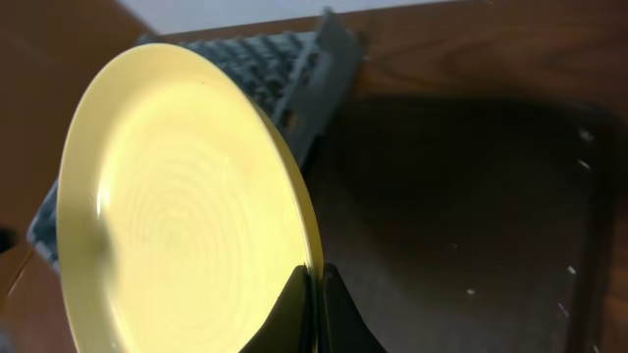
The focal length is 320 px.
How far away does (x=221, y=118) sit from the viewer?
0.445 feet

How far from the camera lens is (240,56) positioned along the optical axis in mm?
560

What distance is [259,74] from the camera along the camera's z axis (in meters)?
0.55

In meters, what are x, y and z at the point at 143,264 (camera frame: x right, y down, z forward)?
(-0.093, 0.049, 0.175)

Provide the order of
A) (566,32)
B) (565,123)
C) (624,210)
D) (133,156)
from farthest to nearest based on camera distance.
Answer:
(566,32)
(565,123)
(624,210)
(133,156)

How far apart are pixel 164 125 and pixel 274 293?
0.10 meters

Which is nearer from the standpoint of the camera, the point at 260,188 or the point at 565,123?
the point at 260,188

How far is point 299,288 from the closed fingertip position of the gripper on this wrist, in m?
0.01

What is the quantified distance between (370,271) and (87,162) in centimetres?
27.5

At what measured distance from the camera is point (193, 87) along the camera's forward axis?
142 mm

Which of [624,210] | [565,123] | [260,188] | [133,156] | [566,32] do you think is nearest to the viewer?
[260,188]

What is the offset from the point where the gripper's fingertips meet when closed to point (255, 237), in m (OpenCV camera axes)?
(-0.022, -0.010, 0.034)

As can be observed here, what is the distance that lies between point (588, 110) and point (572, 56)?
2.65 inches

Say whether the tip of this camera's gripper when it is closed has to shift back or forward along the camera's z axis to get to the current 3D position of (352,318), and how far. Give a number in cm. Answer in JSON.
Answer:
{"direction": "back", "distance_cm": 2.7}

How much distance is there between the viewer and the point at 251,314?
0.426ft

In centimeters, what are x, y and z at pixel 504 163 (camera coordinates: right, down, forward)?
(19.6, -1.2, 32.0)

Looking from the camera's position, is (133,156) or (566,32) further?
(566,32)

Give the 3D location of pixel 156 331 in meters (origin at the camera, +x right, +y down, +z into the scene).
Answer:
(-0.083, 0.084, 0.169)

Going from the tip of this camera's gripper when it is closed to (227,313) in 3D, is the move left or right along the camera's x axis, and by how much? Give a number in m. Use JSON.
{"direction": "left", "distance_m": 0.037}

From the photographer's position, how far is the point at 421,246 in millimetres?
329

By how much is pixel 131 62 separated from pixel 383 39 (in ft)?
1.31

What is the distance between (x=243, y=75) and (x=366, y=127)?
0.27m

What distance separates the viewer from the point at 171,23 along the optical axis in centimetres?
81.2

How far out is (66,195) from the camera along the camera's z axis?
0.19 meters

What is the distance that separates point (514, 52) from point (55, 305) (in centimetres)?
88.0

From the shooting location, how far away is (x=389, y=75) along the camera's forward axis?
1.433ft

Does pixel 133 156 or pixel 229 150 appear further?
pixel 133 156
